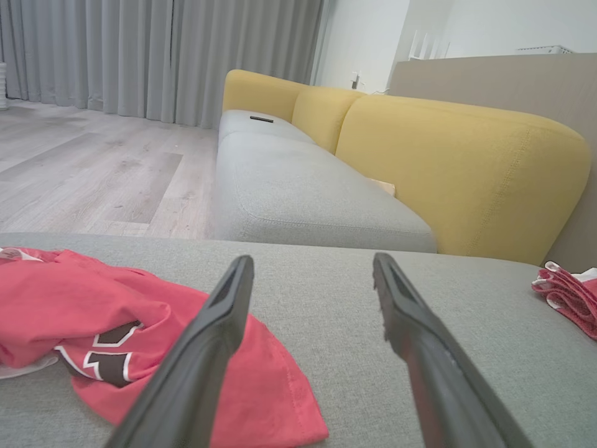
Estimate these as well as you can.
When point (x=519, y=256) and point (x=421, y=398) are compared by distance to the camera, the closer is point (x=421, y=398).
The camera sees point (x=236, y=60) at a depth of three hundred forty centimetres.
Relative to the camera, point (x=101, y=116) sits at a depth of three hundred eleven centimetres.
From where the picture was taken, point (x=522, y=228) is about seventy-seven centimetres away.
